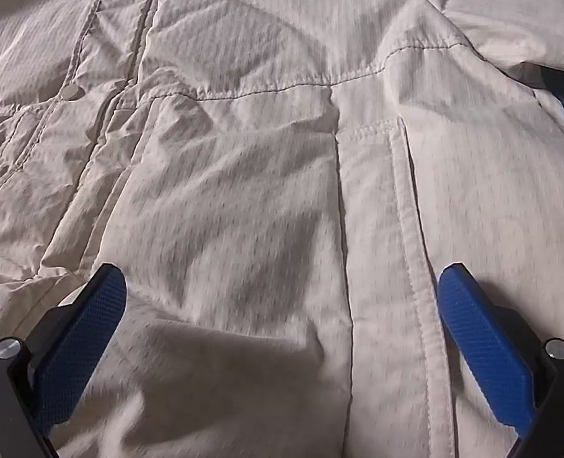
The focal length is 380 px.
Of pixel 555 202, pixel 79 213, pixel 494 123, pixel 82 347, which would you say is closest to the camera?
pixel 82 347

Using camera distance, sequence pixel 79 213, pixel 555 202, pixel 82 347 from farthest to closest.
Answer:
1. pixel 79 213
2. pixel 555 202
3. pixel 82 347

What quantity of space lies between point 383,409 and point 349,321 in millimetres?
35

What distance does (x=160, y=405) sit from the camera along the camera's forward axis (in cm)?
11.0

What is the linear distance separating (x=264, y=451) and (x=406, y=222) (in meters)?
0.100

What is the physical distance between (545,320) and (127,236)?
16.5 cm

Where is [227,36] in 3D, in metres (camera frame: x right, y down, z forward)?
(-0.036, -0.123, 0.224)

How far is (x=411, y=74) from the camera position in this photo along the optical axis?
0.182m

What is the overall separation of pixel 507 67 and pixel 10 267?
28.3cm

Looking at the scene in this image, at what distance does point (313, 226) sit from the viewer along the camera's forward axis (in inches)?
6.26

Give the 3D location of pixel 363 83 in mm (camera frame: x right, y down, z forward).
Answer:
(46, -79, 199)

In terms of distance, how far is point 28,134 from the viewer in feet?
0.691

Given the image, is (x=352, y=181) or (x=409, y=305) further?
(x=352, y=181)

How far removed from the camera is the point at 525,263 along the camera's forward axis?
11.2cm

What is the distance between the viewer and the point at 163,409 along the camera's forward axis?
11.0 cm

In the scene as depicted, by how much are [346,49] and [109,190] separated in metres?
0.158

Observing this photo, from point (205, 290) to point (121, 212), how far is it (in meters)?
0.059

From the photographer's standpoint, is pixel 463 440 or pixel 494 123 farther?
pixel 494 123

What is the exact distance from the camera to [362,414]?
120 mm

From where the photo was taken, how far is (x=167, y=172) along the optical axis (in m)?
0.173

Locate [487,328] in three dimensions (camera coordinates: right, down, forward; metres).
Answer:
(0.050, 0.026, 0.083)

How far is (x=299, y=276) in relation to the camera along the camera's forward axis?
14.9cm
